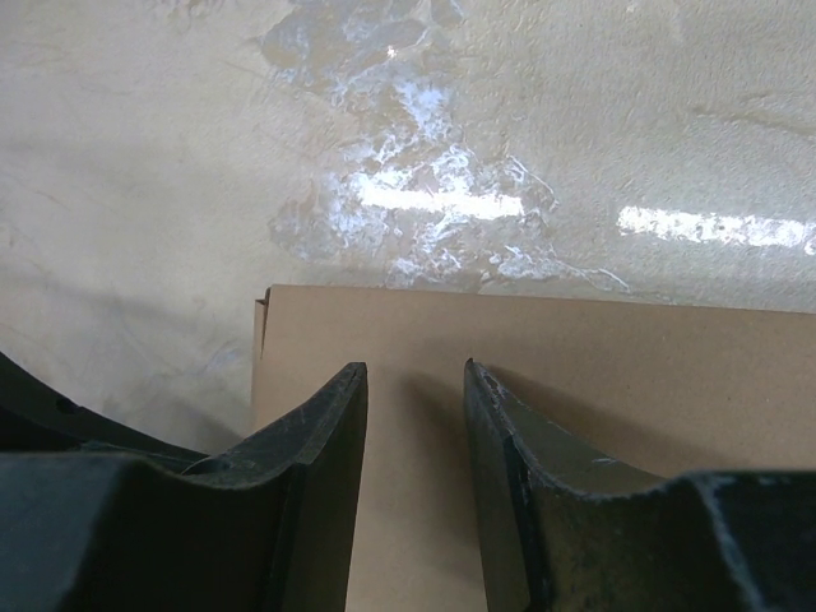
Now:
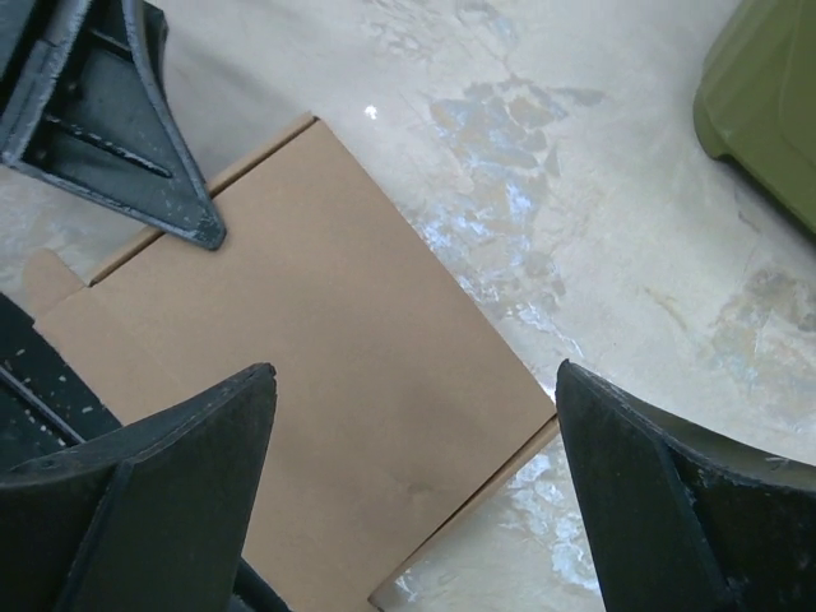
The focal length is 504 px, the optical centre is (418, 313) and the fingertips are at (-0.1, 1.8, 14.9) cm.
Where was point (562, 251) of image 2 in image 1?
[520, 134]
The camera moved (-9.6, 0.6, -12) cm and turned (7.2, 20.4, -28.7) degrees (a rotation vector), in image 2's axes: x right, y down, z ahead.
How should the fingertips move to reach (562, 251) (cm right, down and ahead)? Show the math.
Match in image 1: (520, 134)
Lens distortion: small
Corrected for the turn = (520, 134) rotated by (-7.2, -20.4, 28.7) degrees = (399, 228)
Shift in x = 399 − 562 = -163 px
Pixels from centre = 399 − 418 = -19 px
Depth = (focal length × move right − pixels from centre × move ahead) / shift = (504 × (-9.6) − (-19) × (-12)) / (-163) = (-4838.4 − 228) / (-163) = -5066.4 / (-163) = 31.1 cm
Right of the camera = (x − centre x) × depth / focal length = (562 − 418) × 31.1 / 504 = 8.9 cm
Down from the camera = (y − centre y) × depth / focal length = (251 − 313) × 31.1 / 504 = -3.8 cm
From the fingertips = (right, down, depth) − fingertips = (8.9, -3.8, 31.1) − (-0.1, 1.8, 14.9) = (9.0, -5.6, 16.2) cm
Would closing now pinch that exact spot? no
